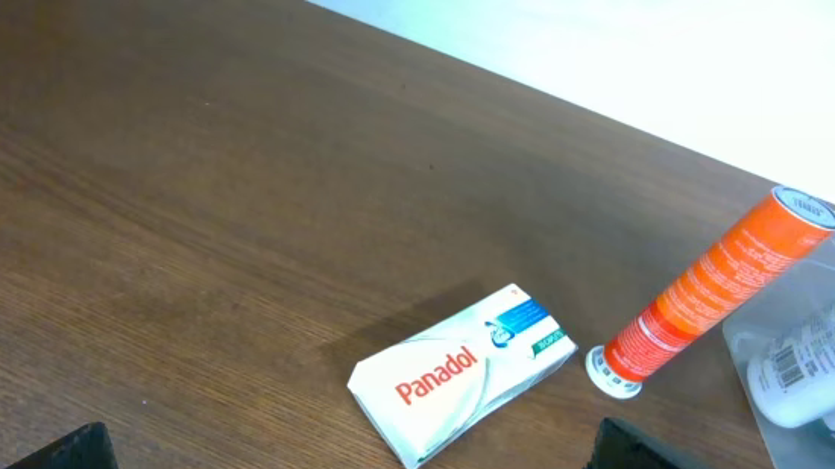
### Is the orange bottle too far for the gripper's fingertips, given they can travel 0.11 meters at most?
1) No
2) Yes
2

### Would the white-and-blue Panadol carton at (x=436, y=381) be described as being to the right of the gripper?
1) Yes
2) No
1

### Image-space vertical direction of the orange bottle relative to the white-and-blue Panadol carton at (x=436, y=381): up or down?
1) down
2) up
2

